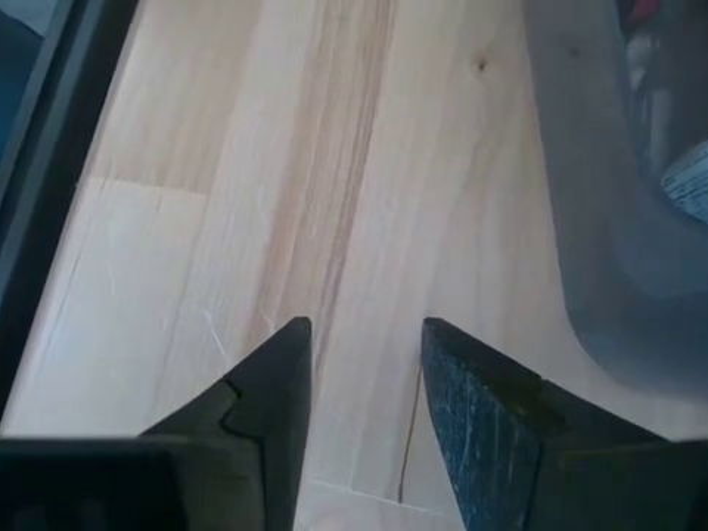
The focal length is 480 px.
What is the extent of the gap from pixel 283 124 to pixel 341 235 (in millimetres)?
41

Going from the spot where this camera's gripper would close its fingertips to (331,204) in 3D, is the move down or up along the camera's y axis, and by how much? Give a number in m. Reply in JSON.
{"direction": "up", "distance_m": 0.037}

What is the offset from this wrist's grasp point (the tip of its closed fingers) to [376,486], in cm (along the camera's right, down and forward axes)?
(0.1, 3.8, 1.4)

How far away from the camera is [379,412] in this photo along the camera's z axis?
12.8 cm

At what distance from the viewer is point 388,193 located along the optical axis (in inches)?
5.66

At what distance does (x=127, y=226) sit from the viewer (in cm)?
14.6

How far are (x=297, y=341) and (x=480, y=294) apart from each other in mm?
63

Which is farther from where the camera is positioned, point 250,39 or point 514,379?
point 250,39

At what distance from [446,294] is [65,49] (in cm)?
15.3

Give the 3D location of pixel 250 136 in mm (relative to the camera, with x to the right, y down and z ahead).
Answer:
(-33, -41, 151)

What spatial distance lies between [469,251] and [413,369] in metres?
0.036

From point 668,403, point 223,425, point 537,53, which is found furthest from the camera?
point 537,53

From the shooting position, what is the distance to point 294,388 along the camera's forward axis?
3.10 inches

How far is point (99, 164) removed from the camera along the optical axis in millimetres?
155

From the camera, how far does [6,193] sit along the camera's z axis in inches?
5.88

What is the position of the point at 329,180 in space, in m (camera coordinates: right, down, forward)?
(-0.007, -0.025, 0.145)

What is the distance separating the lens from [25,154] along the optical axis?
15.3 cm

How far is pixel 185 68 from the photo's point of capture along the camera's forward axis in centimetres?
16.1

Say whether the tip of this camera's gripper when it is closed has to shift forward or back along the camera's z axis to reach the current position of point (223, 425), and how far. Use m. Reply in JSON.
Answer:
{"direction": "back", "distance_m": 0.048}

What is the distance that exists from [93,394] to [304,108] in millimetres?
106

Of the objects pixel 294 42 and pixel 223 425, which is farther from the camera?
pixel 294 42

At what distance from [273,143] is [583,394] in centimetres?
11.2

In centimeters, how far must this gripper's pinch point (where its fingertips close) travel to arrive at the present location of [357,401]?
2.6

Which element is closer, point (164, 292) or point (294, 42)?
point (164, 292)

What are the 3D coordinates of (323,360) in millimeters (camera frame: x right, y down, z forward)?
(-8, 26, 133)

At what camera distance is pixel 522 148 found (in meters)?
0.144

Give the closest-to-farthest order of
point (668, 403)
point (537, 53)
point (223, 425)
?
point (223, 425) → point (668, 403) → point (537, 53)
